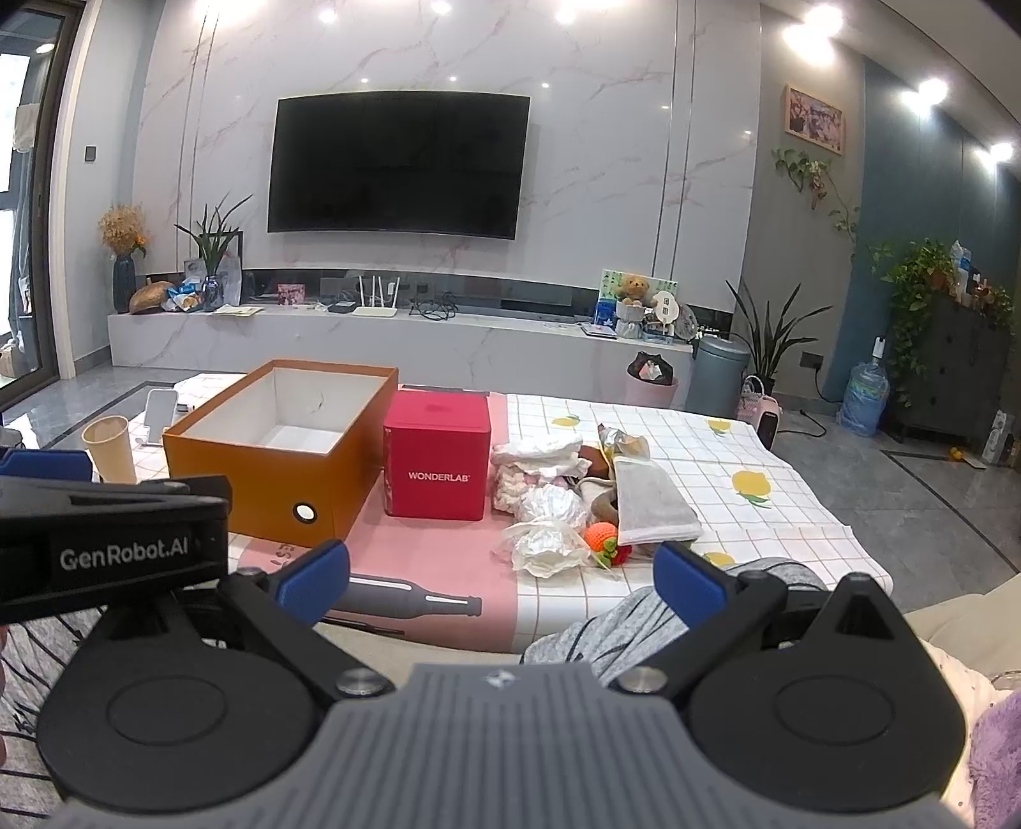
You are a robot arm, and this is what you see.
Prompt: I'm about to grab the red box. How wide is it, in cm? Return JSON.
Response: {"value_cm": 11.3}

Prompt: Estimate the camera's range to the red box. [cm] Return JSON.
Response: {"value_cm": 50.0}

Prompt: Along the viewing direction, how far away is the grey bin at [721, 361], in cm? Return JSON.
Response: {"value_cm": 182.6}

